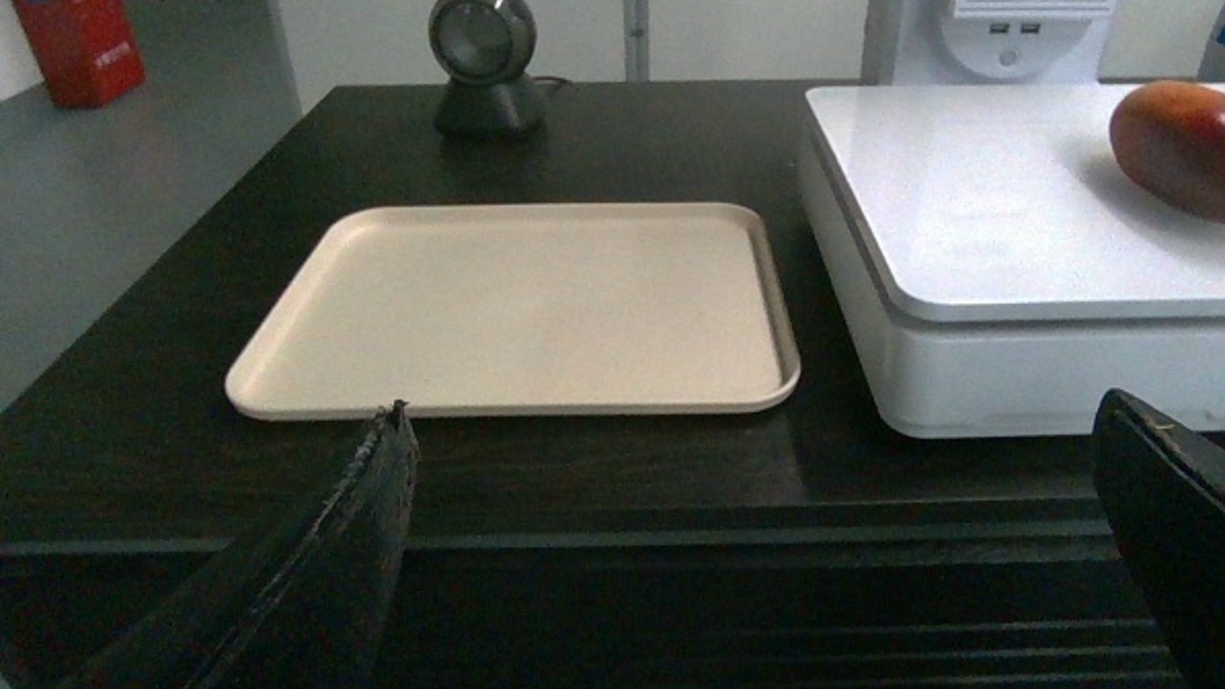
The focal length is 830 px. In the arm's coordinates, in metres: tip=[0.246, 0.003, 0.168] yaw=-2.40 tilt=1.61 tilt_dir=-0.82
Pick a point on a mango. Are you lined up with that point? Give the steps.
Mango: pixel (1209, 154)
Spot straight below the gripper: below the picture
Error right in the picture: about 0.242 m
Error up in the picture: about 0.283 m
Picture right, in the arm's axes = (cos(yaw), sin(yaw)) = (cos(-2.40), sin(-2.40)) = (-0.737, -0.675)
Picture up, in the arm's axes = (-sin(yaw), cos(yaw)) = (0.675, -0.737)
Move = error right * picture right + error up * picture up = 0.242 * (-0.737, -0.675) + 0.283 * (0.675, -0.737) = (0.013, -0.372) m
New position = tip + move = (0.246, 0.003) + (0.013, -0.372) = (0.259, -0.369) m
Length of the move = sqrt(0.013^2 + (-0.372)^2) = 0.372 m
Lined up (within 0.02 m)? 0.372 >= 0.02, so no
